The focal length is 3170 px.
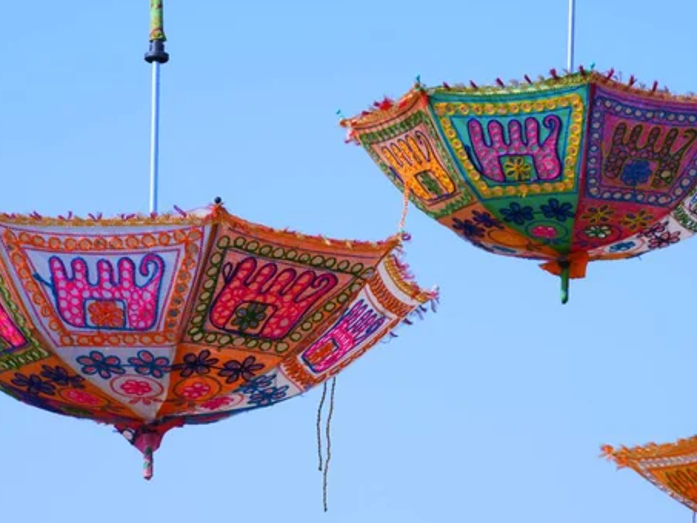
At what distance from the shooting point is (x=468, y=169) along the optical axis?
19260mm

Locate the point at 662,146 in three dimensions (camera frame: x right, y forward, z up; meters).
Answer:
(1.90, 19.13, 0.69)

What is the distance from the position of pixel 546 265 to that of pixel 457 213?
2.23ft

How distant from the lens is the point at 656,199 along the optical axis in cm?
1947

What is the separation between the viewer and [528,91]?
61.9ft

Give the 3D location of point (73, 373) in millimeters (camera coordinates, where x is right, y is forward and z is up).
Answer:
(-1561, 17948, -632)

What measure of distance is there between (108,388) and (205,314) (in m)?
0.78

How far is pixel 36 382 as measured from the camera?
18.1 m

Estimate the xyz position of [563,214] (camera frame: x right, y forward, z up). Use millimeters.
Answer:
(1312, 19274, 286)

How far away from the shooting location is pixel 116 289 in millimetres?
17554

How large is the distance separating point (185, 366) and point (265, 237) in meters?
0.94

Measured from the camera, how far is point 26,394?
18.4 m

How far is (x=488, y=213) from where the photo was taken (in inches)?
769

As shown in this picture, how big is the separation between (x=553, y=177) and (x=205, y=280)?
2634mm

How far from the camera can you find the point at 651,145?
19.1 metres

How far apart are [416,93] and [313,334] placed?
5.83 ft

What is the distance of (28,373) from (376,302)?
2086mm

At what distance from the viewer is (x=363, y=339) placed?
61.9 ft
